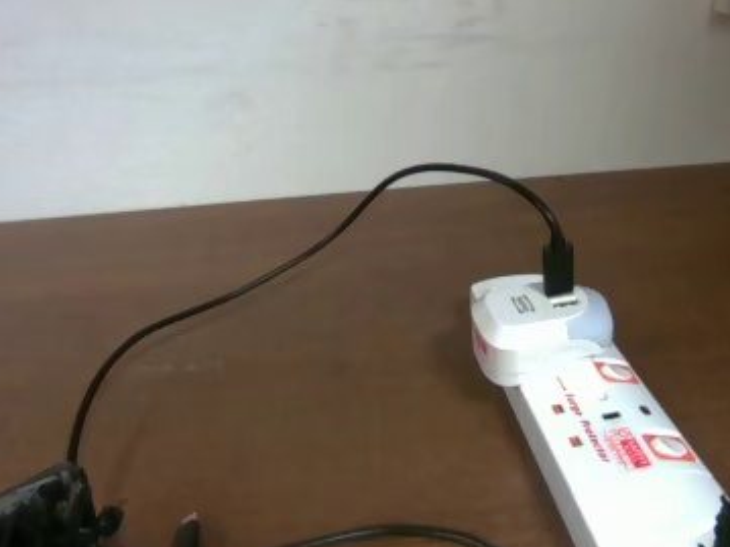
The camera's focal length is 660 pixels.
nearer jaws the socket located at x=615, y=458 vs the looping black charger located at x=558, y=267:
The socket
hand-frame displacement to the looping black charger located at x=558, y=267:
Right by 0.071 m, down by 0.072 m, forward by 0.235 m
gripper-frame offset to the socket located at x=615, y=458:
Right by 0.087 m, down by 0.128 m, forward by 0.156 m
